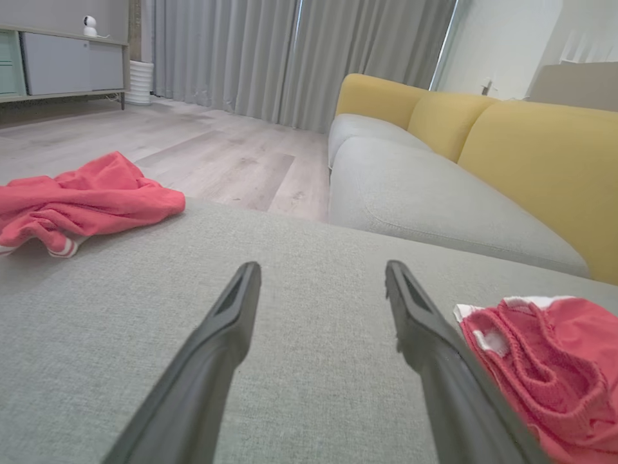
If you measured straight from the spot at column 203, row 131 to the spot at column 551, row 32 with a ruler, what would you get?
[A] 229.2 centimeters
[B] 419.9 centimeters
A
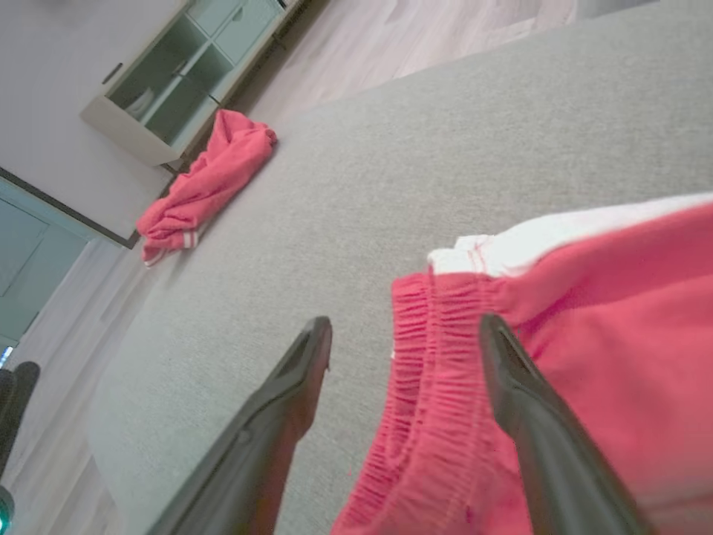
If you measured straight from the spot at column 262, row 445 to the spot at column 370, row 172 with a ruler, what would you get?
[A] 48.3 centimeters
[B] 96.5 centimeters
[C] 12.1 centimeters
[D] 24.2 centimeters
D
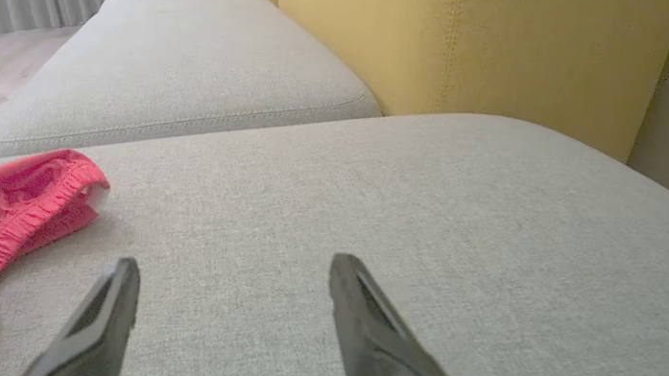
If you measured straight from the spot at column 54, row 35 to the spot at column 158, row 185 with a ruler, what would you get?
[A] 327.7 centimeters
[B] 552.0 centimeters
A
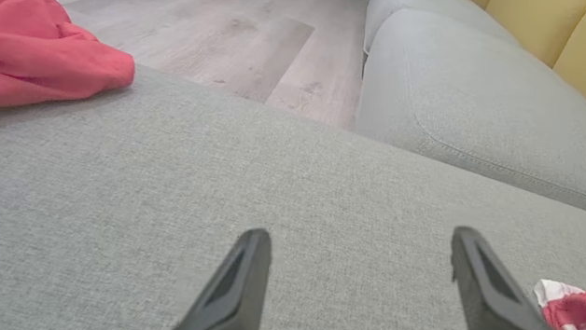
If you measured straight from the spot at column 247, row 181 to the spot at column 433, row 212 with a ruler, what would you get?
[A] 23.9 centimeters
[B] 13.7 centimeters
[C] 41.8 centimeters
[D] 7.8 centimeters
B
